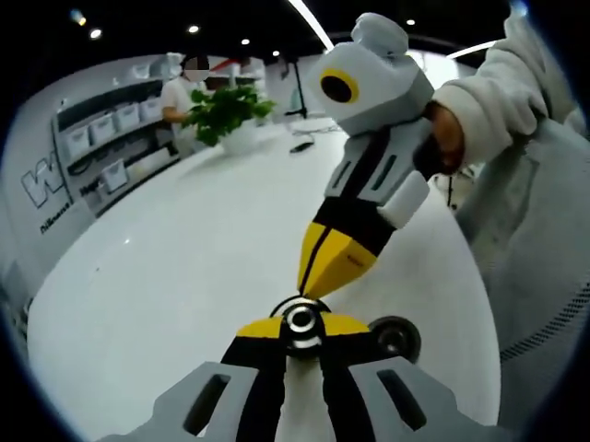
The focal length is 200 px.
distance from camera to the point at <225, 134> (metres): 0.628
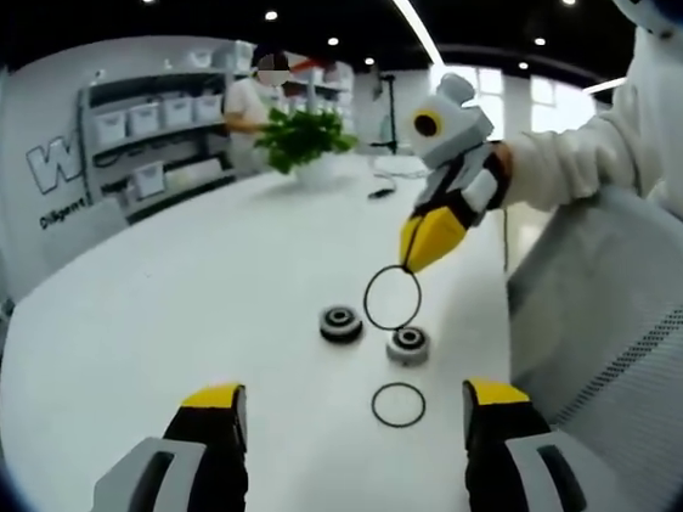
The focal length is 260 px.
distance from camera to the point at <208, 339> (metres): 0.256
